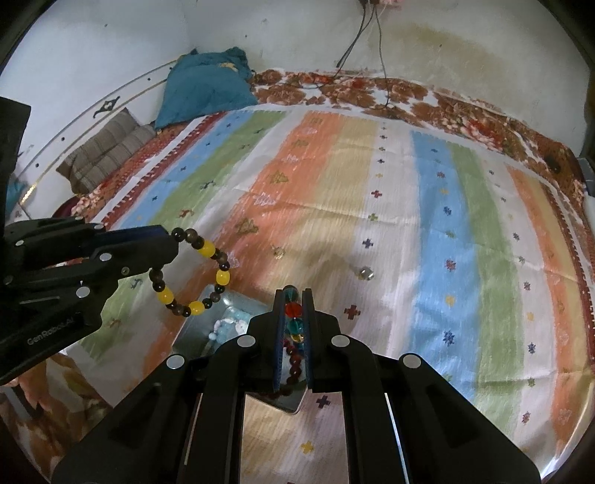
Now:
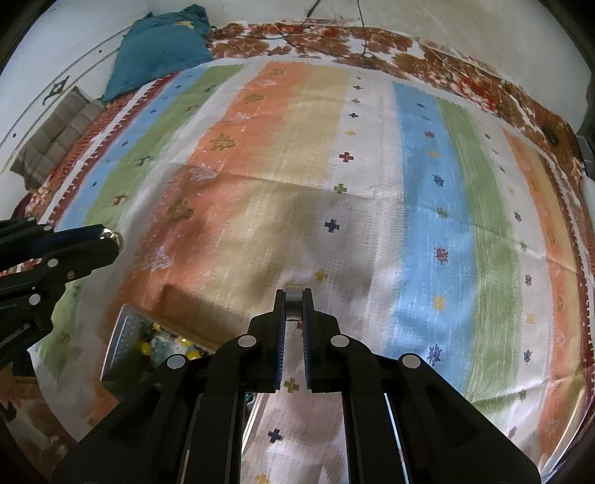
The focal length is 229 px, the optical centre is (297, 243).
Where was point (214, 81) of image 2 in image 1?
[262, 125]
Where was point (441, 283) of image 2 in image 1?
[451, 285]
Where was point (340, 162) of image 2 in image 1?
[371, 198]
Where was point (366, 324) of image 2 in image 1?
[394, 313]
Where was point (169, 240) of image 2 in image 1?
[238, 247]
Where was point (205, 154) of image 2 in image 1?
[265, 186]
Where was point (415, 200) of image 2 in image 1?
[428, 225]
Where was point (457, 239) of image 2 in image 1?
[463, 254]
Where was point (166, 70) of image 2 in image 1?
[215, 109]
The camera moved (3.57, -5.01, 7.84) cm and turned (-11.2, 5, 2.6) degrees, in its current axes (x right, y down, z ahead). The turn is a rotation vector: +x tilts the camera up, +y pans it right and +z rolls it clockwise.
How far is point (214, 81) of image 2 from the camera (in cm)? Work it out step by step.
Match in image 1: (262, 125)
Lens distortion: too large to triangulate
Depth by eye ~ 43.0 cm
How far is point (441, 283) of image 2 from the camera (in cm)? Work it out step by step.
Match in image 1: (451, 285)
Lens distortion: too large to triangulate
Depth by eye ~ 22.0 cm
